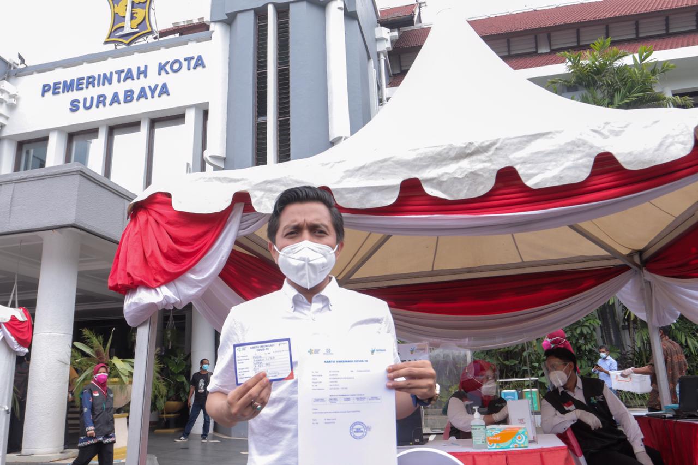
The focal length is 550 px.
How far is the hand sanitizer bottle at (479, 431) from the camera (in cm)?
374.2
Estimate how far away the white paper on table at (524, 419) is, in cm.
375.8
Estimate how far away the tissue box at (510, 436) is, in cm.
360.0
